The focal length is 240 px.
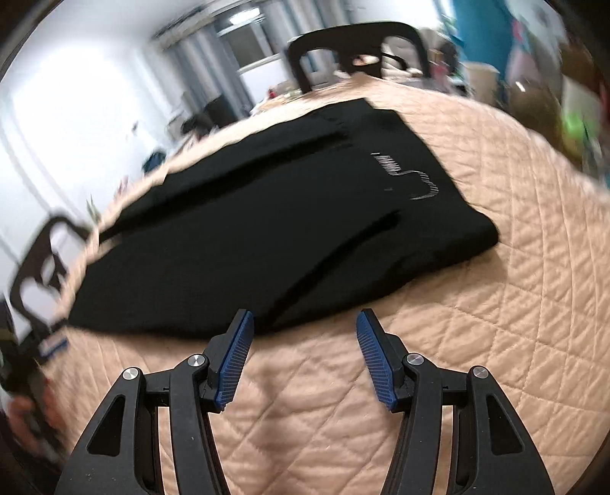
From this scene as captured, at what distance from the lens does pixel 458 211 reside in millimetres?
127

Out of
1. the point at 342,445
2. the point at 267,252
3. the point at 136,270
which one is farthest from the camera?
the point at 136,270

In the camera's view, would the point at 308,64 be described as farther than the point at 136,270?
Yes

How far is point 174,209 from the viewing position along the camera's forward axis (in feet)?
0.910

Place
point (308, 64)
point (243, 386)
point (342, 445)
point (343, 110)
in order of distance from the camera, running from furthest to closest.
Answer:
point (308, 64), point (343, 110), point (243, 386), point (342, 445)

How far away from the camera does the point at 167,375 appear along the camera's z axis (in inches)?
2.76

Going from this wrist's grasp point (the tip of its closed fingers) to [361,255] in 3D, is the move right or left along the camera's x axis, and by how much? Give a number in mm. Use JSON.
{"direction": "right", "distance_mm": 34}

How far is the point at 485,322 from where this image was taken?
93mm

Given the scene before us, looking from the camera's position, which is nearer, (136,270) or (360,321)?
(360,321)

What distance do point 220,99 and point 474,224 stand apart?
4143 mm

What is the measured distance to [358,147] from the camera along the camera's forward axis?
21.2cm

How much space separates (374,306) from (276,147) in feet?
0.720

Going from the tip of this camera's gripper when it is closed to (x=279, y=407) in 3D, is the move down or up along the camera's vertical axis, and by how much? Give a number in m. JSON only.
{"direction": "down", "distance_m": 0.043}

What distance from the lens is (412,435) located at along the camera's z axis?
4.3 cm

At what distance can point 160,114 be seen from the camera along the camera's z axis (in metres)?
2.373

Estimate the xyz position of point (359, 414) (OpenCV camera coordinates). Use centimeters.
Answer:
(2.7, 7.6, 9.1)

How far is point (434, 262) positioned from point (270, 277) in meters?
0.100

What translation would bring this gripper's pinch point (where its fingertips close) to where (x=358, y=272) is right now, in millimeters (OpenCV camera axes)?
(30, -27, 1)

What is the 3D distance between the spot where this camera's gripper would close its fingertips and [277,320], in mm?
16

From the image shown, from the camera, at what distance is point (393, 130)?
215mm

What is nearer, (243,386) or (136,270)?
(243,386)

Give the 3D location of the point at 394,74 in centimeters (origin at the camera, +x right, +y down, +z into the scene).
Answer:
(82.6, -165.0, 153.3)

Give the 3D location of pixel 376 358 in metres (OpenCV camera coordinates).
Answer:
(0.029, 0.041, 0.083)

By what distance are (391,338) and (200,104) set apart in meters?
4.530

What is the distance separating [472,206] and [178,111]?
411.2 cm

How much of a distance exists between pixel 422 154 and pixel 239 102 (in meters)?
4.228

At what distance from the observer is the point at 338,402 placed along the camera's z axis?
98 mm
